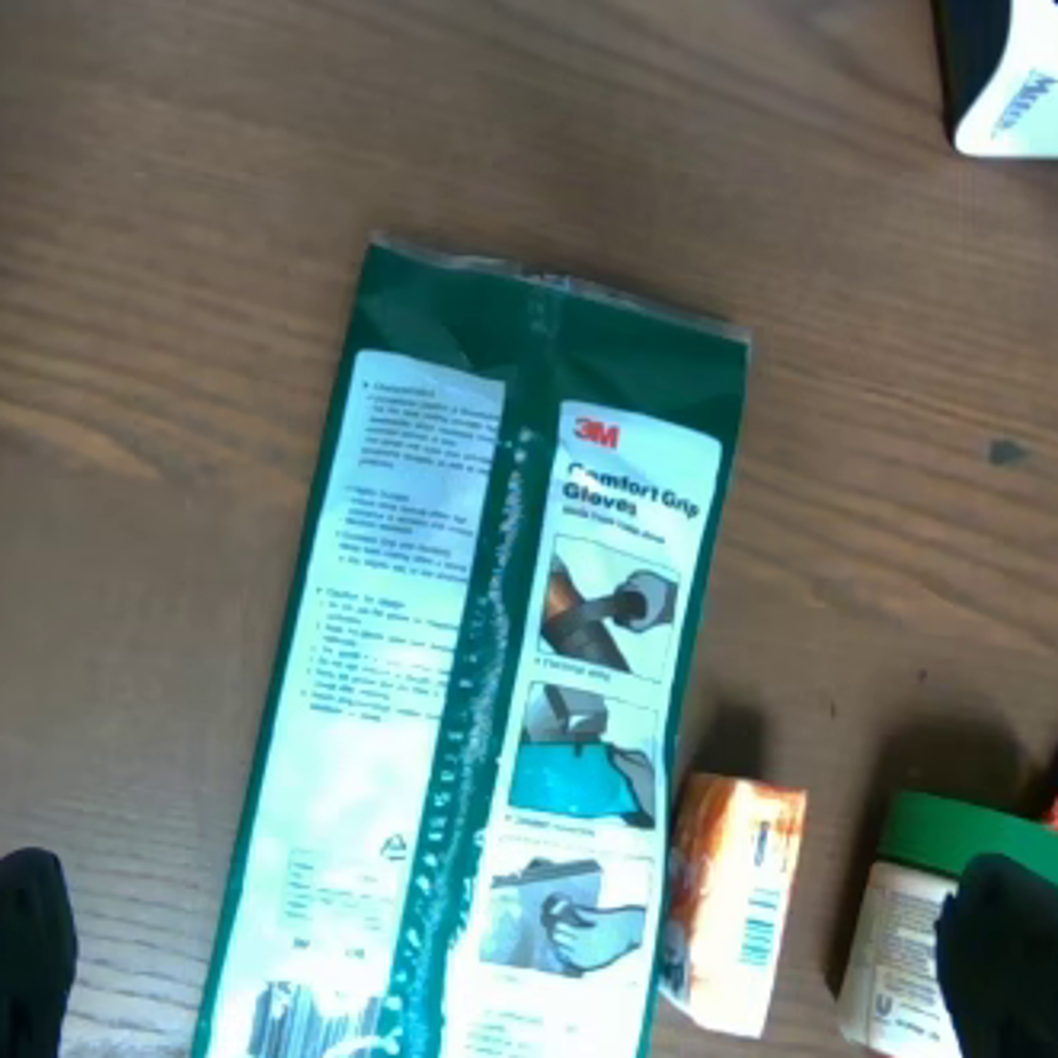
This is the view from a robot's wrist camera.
Jaw opening for the small orange box, in cm? Digits only.
Answer: 3.5
Quick question, how long is the small orange box, in cm? Digits only.
Answer: 7.5
